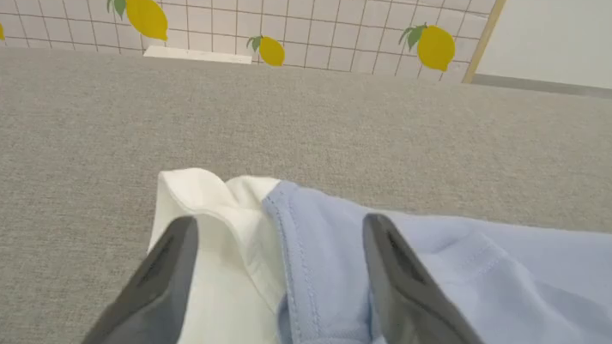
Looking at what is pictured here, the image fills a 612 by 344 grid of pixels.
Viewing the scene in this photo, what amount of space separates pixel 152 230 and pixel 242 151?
0.286 ft

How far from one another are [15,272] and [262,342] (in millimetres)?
119

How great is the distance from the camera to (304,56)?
90.3 cm

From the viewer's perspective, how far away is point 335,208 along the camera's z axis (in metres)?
0.194

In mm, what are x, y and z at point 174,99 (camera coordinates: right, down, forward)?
(-100, -56, 314)

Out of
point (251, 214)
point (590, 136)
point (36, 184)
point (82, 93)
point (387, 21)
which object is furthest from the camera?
point (387, 21)

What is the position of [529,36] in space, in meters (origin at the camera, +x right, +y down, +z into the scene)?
(0.545, -0.333, 1.095)

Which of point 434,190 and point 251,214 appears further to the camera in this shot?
point 434,190

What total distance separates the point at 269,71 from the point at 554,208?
0.247 meters

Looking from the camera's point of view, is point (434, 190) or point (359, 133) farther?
point (359, 133)

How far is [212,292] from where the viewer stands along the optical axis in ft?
0.597

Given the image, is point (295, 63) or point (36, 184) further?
point (295, 63)

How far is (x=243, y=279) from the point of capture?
0.187 m

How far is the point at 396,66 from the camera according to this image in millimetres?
924

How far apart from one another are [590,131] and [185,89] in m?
0.334

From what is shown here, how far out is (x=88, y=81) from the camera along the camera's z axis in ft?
1.059

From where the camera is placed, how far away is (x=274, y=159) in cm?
26.7

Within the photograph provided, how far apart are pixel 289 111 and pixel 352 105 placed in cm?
5.4

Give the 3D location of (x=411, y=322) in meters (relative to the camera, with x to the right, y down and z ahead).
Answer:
(0.019, 0.027, 0.076)

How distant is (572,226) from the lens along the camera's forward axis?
0.849ft

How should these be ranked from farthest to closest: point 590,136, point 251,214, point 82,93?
point 590,136, point 82,93, point 251,214

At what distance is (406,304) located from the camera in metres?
0.079

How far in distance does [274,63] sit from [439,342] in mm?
885
